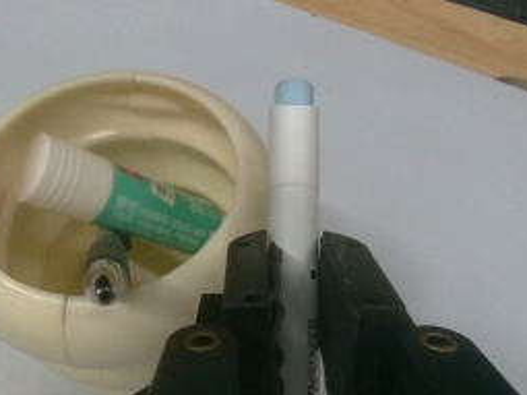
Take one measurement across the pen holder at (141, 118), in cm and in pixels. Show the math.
Real span ≈ 9.6 cm
Edge pixels: (1, 339), (199, 89)
Apparent span = √((199 - 1)² + (339 - 89)²) = 319 px
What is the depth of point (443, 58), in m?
0.328
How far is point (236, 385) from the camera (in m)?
0.062
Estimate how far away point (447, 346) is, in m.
0.070
